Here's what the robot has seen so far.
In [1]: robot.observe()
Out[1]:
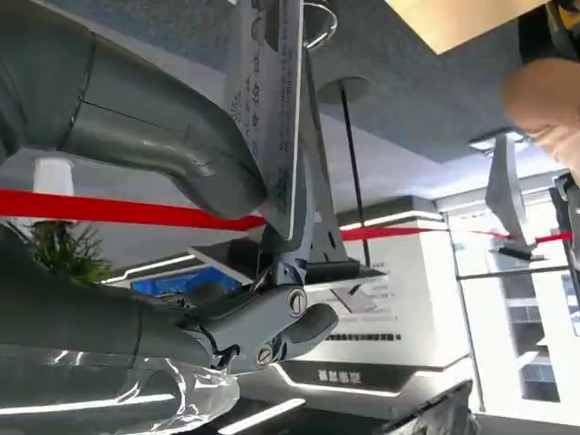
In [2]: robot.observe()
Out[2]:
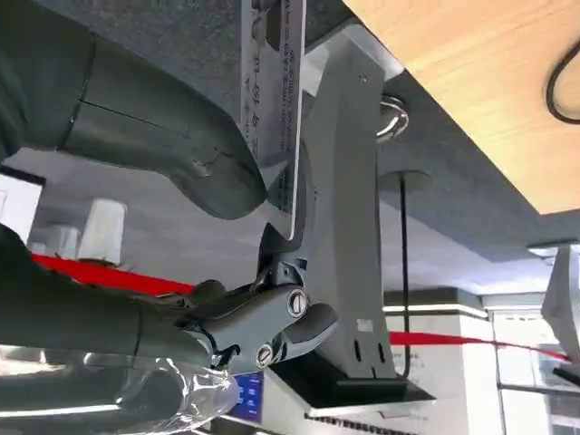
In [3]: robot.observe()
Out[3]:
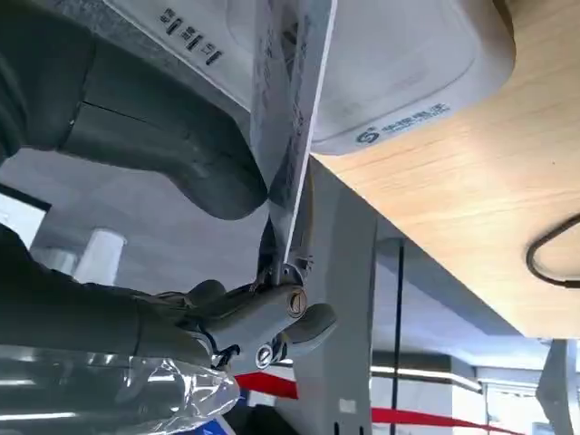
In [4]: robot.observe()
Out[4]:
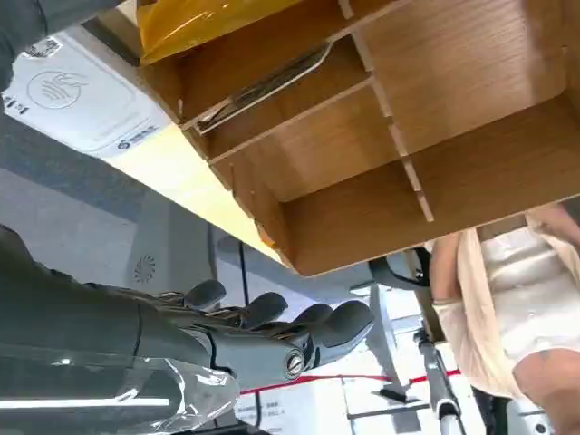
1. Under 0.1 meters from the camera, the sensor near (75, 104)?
No.
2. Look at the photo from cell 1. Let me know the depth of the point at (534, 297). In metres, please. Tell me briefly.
The point at (534, 297) is at a depth of 5.08 meters.
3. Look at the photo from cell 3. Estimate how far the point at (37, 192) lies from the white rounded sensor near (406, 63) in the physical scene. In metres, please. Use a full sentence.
distance from the white rounded sensor near (406, 63) to the point at (37, 192) is roughly 2.51 meters
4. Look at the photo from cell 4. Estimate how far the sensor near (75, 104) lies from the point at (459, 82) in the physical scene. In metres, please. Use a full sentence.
Between the point at (459, 82) and the sensor near (75, 104), the distance is 0.24 meters.
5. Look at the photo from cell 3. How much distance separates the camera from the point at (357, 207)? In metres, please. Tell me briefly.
The point at (357, 207) is at a depth of 1.22 meters.
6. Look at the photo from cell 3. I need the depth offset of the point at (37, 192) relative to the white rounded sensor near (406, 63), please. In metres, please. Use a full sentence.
Subtracting the depth of the white rounded sensor near (406, 63) from that of the point at (37, 192) gives 2.01 meters.
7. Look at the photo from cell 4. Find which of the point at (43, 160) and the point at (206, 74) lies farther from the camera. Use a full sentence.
Of the two, the point at (43, 160) and the point at (206, 74), the farther is the point at (43, 160).
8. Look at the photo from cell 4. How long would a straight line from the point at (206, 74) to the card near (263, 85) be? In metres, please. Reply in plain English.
Straight-line distance, the point at (206, 74) to the card near (263, 85): 0.04 meters.
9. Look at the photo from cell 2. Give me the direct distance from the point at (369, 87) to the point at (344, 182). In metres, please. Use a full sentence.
Between the point at (369, 87) and the point at (344, 182), the distance is 0.37 meters.
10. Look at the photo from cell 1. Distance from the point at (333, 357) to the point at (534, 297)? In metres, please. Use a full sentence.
The point at (333, 357) lies at a distance from the point at (534, 297) of about 2.59 meters.
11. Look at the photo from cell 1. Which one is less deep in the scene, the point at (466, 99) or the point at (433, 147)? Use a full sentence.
Of the point at (466, 99) and the point at (433, 147), the lower depth value goes to the point at (466, 99).
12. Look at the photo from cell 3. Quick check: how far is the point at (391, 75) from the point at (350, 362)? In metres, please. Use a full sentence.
The point at (350, 362) lies at a distance from the point at (391, 75) of about 0.99 meters.
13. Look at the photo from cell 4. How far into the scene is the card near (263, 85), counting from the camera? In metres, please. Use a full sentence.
Measured from the camera, the card near (263, 85) is 0.19 meters away.
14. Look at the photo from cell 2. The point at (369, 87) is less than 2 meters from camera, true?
Yes.
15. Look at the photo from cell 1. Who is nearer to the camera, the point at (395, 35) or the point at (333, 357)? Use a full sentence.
Depth-wise, of the point at (395, 35) and the point at (333, 357), the nearer is the point at (395, 35).
